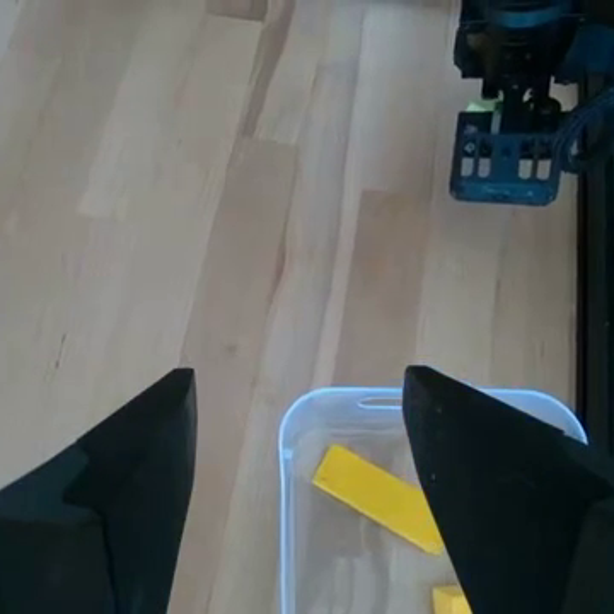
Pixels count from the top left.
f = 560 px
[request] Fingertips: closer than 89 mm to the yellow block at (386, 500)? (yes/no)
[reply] No
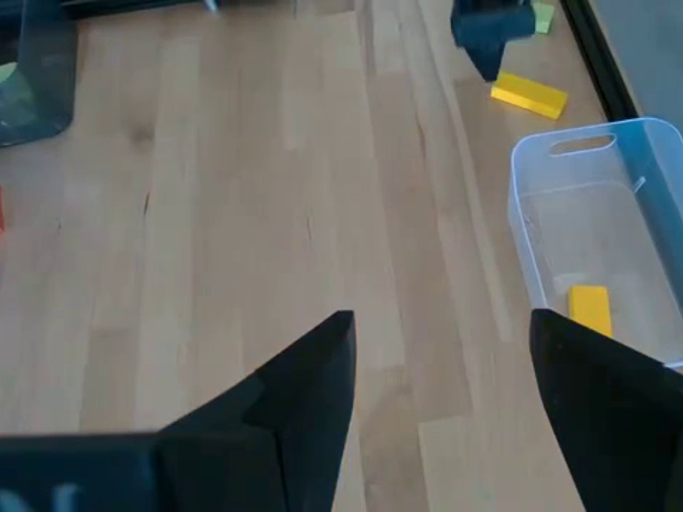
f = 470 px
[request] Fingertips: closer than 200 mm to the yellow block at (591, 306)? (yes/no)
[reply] No
